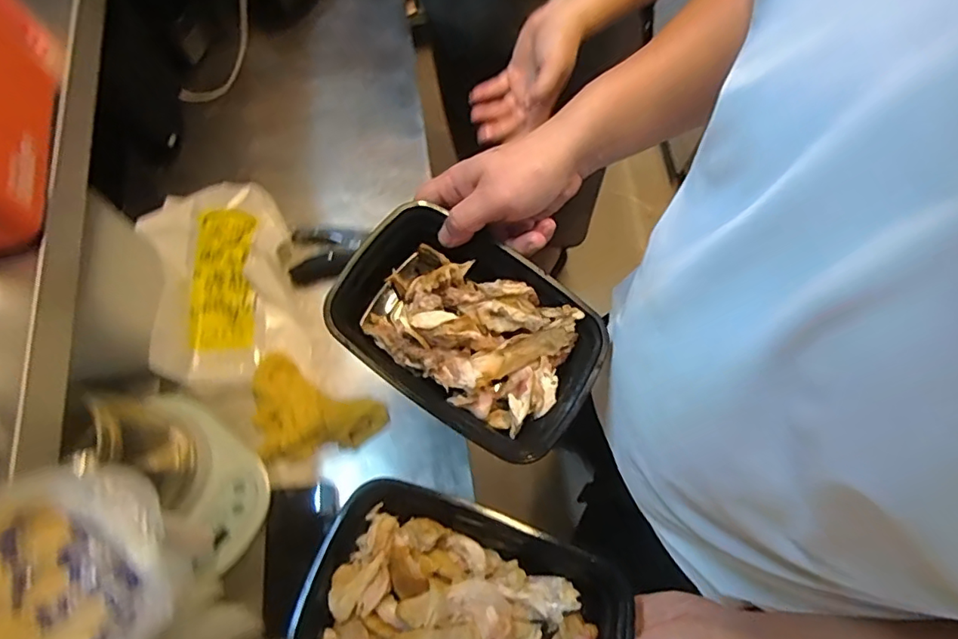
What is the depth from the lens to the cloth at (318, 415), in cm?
65.2
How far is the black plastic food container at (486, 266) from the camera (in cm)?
44.7
